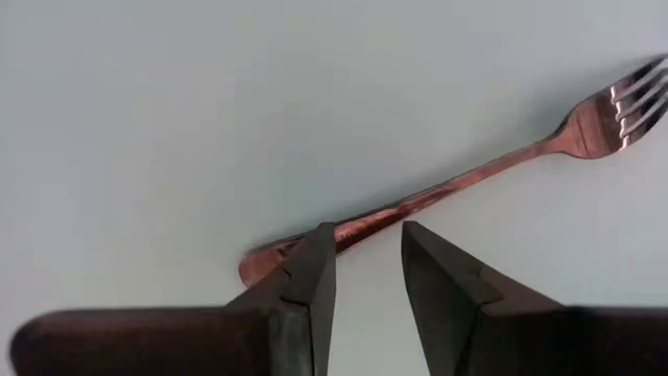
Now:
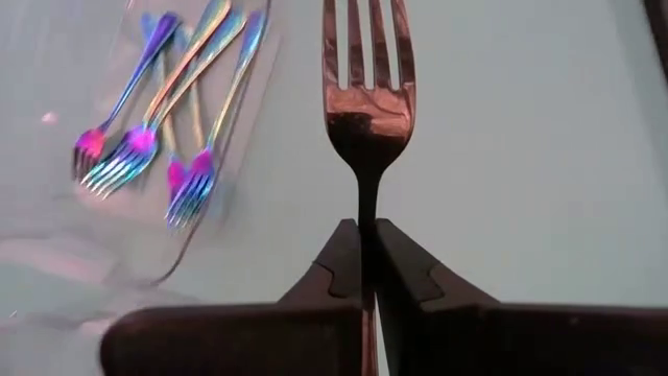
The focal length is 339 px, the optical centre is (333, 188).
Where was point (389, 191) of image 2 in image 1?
out of view
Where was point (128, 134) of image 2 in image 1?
out of view
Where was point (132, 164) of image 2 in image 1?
out of view
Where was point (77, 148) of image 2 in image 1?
out of view
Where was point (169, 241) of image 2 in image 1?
out of view
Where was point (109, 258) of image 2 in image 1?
out of view
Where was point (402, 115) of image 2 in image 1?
moved
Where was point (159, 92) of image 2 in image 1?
out of view
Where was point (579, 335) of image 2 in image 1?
on the gripper
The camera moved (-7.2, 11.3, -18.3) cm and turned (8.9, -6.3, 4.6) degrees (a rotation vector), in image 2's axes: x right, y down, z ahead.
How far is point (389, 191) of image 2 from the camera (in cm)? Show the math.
In image 1: out of view, so can't triangulate
Depth by eye ≈ 32.0 cm
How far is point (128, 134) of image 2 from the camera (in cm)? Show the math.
In image 1: out of view, so can't triangulate
Depth by eye ≈ 32.0 cm
